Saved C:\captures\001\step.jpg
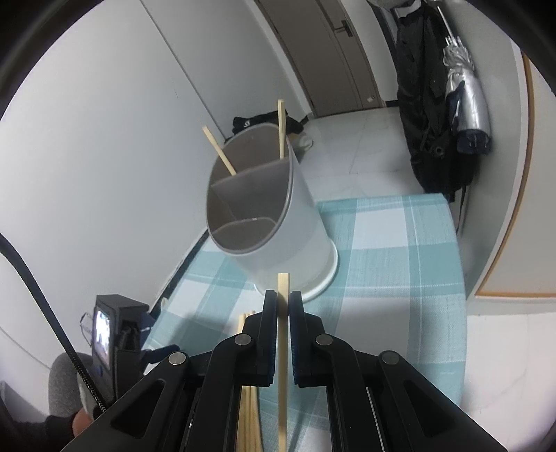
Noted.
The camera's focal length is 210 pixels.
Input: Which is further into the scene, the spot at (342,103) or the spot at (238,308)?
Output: spot at (342,103)
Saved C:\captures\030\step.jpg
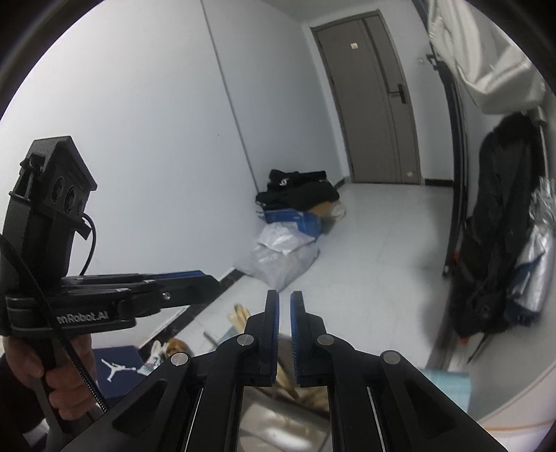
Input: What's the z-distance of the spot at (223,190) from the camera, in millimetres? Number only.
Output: 1178
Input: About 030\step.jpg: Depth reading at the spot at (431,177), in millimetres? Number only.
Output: 1820
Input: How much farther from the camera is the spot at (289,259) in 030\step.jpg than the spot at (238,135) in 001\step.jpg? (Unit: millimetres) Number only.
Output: 944
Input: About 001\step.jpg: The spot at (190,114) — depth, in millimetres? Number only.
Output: 1062
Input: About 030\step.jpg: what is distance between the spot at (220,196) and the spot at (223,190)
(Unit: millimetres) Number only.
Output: 40
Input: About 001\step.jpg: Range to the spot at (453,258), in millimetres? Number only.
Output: 190
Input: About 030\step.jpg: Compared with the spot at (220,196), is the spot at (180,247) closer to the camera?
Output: yes
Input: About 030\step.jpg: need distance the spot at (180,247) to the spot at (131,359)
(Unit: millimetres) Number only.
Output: 624
